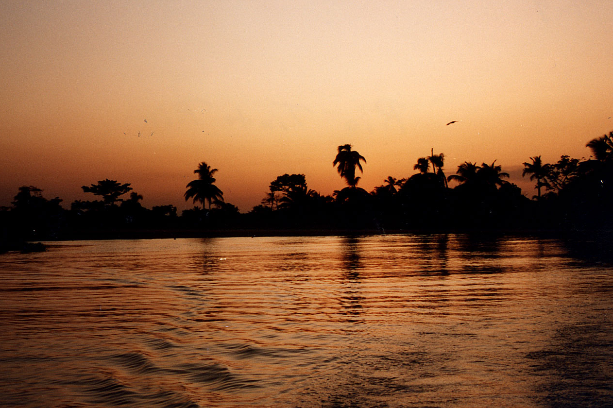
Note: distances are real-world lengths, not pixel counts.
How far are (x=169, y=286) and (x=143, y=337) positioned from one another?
3.62m

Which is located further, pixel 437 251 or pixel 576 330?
pixel 437 251

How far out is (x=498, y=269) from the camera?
10.5 metres

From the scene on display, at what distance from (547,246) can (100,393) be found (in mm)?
16841

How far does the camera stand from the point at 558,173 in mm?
35399

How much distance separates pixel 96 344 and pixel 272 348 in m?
1.58

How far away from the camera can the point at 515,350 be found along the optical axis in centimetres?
417

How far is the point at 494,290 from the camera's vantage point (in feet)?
24.4

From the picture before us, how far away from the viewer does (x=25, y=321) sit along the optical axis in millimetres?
5718

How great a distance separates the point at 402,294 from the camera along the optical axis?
7.29 meters

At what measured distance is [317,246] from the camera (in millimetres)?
20328

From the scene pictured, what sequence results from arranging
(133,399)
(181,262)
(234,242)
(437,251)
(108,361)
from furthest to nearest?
(234,242) > (437,251) > (181,262) > (108,361) > (133,399)

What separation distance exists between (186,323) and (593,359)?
371 cm

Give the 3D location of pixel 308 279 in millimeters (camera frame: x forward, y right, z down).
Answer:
(9268, 28, 1274)

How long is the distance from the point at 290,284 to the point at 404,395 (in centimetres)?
533

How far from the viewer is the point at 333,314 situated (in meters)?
5.97

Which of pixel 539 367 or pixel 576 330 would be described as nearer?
pixel 539 367

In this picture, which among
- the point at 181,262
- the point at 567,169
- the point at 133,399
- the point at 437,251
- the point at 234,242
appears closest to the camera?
the point at 133,399

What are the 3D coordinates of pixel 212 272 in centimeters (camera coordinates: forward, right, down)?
(1061, -183, 133)

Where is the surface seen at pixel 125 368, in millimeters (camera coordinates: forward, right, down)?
(4057, -1342, 1224)

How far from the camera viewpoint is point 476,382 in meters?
3.47

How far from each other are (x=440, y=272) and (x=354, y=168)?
28.3 m

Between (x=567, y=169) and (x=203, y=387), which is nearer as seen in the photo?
(x=203, y=387)
